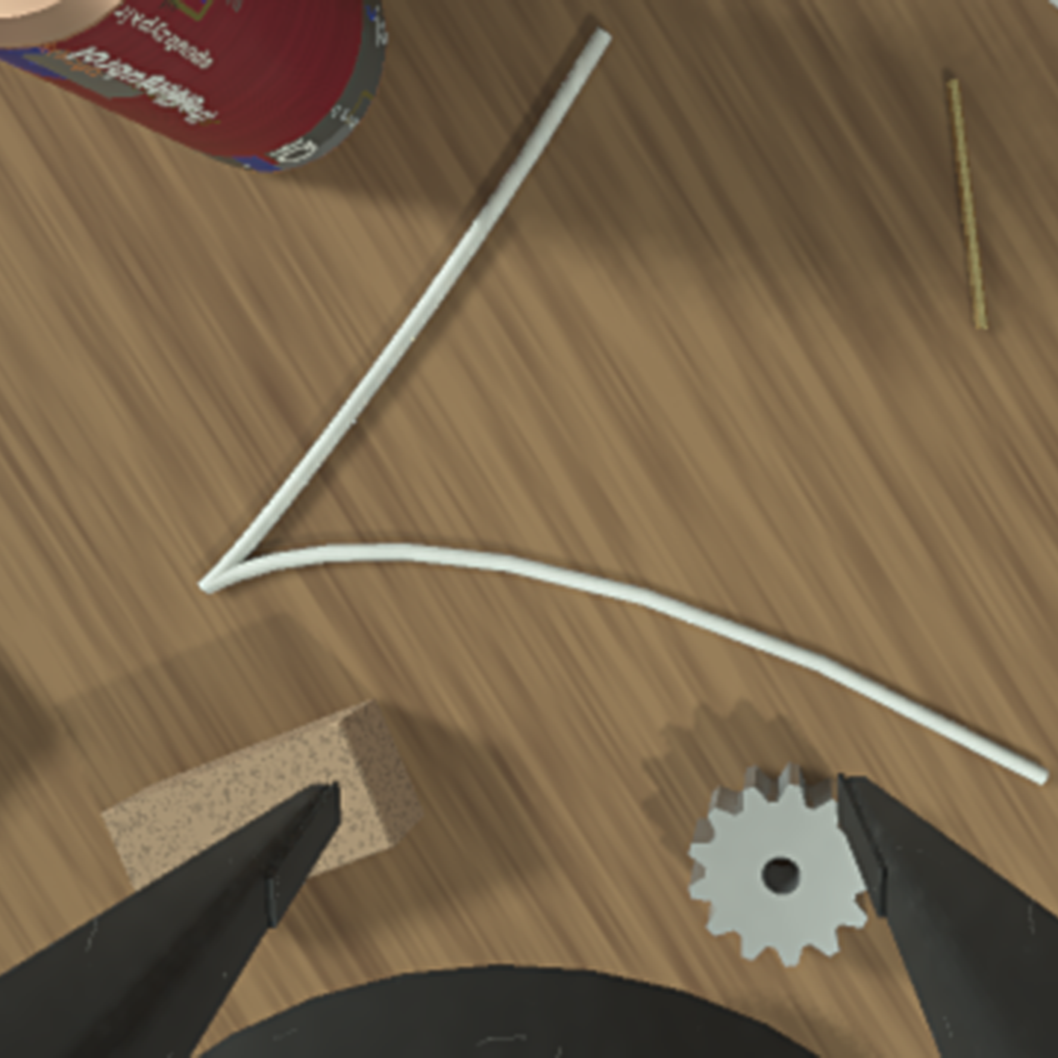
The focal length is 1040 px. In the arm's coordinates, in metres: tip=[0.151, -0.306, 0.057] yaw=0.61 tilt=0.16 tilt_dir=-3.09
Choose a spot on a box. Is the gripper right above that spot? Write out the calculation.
Box: pixel (263, 783)
Going straight down, the gripper lands at: (680, 634)
Error right in the image ≈ -0.119 m
Error up in the image ≈ -0.040 m
Image right, in the arm's axes = (cos(yaw), sin(yaw)) = (cos(0.61), sin(0.61)) = (0.820, 0.573)
Image up, in the arm's axes = (-sin(yaw), cos(yaw)) = (-0.573, 0.820)
Move = error right × image right + error up × image up = -0.119 × (0.820, 0.573) + (-0.040) × (-0.573, 0.820) = (-0.075, -0.101) m
Goal = tip + move = (0.151, -0.306) + (-0.075, -0.101) = (0.076, -0.407) m
Distance to move = √((-0.075)² + (-0.101)²) = 0.126 m
Lined up (within 0.02 m)? 0.126 ≥ 0.02, so no
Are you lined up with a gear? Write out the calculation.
Gear: pixel (777, 891)
Going straight down, the gripper lands at: (680, 634)
Error right in the image ≈ 0.030 m
Error up in the image ≈ -0.069 m
Image right, in the arm's axes = (cos(yaw), sin(yaw)) = (cos(0.61), sin(0.61)) = (0.820, 0.573)
Image up, in the arm's axes = (-sin(yaw), cos(yaw)) = (-0.573, 0.820)
Move = error right × image right + error up × image up = 0.030 × (0.820, 0.573) + (-0.069) × (-0.573, 0.820) = (0.064, -0.039) m
Goal = tip + move = (0.151, -0.306) + (0.064, -0.039) = (0.215, -0.345) m
Distance to move = √(0.064² + (-0.039)²) = 0.075 m
Lined up (within 0.02 m)? 0.075 ≥ 0.02, so no
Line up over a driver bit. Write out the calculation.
Driver bit: pixel (968, 204)
Going straight down, the gripper lands at: (680, 634)
Error right in the image ≈ 0.081 m
Error up in the image ≈ 0.123 m
Image right, in the arm's axes = (cos(yaw), sin(yaw)) = (cos(0.61), sin(0.61)) = (0.820, 0.573)
Image up, in the arm's axes = (-sin(yaw), cos(yaw)) = (-0.573, 0.820)
Move = error right × image right + error up × image up = 0.081 × (0.820, 0.573) + 0.123 × (-0.573, 0.820) = (-0.004, 0.147) m
Goal = tip + move = (0.151, -0.306) + (-0.004, 0.147) = (0.147, -0.159) m
Distance to move = √((-0.004)² + 0.147²) = 0.147 m
Lined up before the move (within 0.02 m)? 0.147 ≥ 0.02, so no
